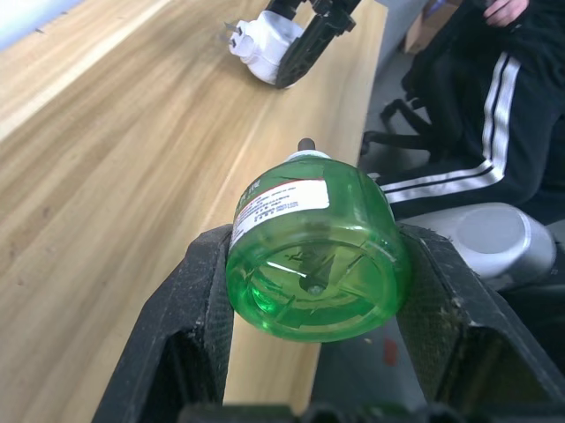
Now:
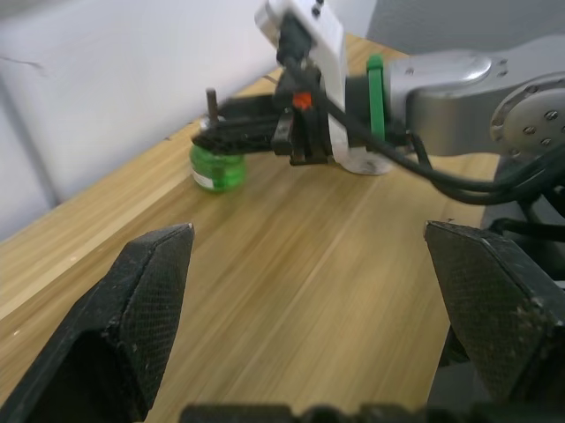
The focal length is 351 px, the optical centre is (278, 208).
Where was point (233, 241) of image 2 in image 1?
[147, 143]
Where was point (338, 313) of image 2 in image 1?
hidden
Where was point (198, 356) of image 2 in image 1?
[136, 251]
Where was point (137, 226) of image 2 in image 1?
[29, 131]
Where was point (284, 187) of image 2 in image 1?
[190, 89]
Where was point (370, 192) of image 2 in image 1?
[273, 95]
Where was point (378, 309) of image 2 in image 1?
hidden
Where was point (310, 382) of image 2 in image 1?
hidden
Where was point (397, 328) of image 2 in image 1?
hidden
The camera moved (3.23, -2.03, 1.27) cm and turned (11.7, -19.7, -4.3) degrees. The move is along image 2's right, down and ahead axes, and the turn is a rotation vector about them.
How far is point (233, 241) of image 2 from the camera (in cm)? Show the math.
In image 1: (147, 143)
Lens distortion: small
Without the rotation = (147, 143) rotated by (-11.7, 19.7, 4.3) degrees = (277, 213)
Shift in x = 277 - 233 = 44 px
Pixels from centre = 277 - 278 = -1 px
Depth = (focal length * move right - pixels from centre * move ahead) / shift = (351 * 3.23 - (-1) * 1.27) / 44 = (1133.73 - (-1.27)) / 44 = 1135 / 44 = 25.8 cm
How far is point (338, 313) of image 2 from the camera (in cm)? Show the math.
In image 1: hidden, so can't triangulate
Estimated depth: about 22.7 cm
